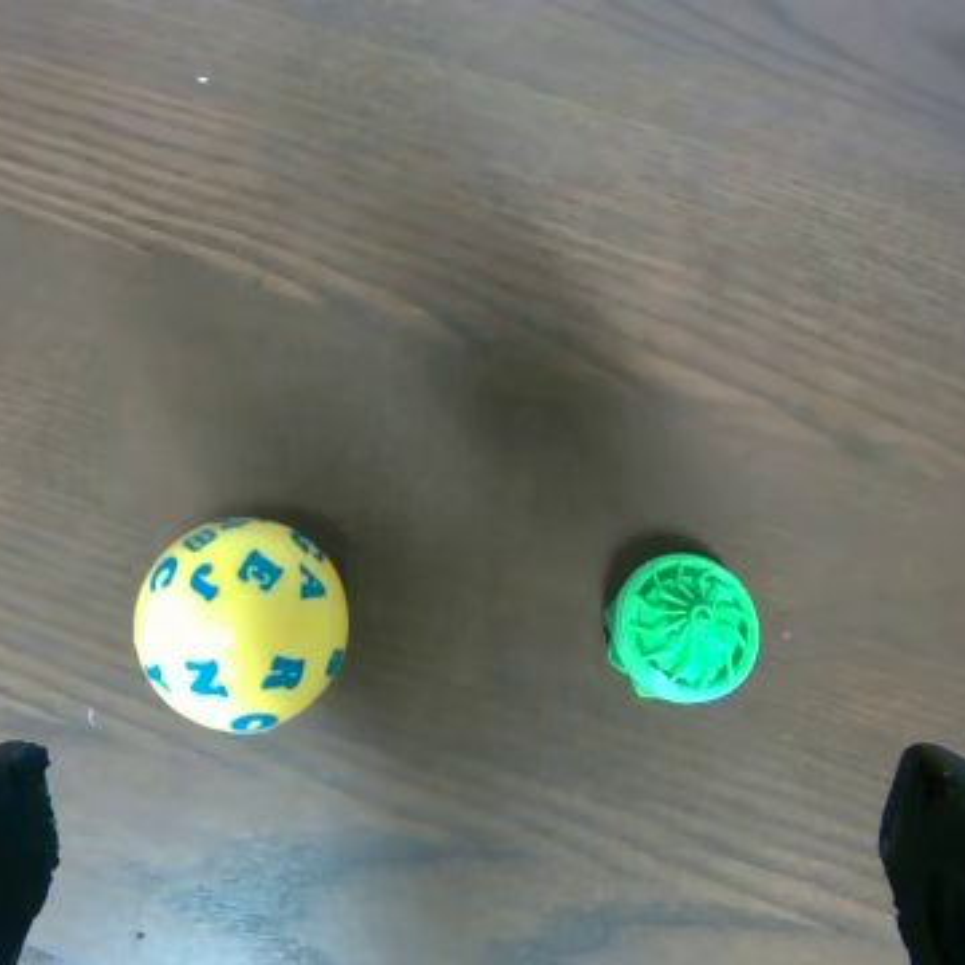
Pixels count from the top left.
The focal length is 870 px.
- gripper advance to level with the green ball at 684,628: 17.8 cm
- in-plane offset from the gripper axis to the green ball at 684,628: right 8.0 cm, down 10.5 cm
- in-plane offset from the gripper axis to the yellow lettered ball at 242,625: left 6.0 cm, down 7.3 cm
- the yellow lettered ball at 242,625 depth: 24.8 cm
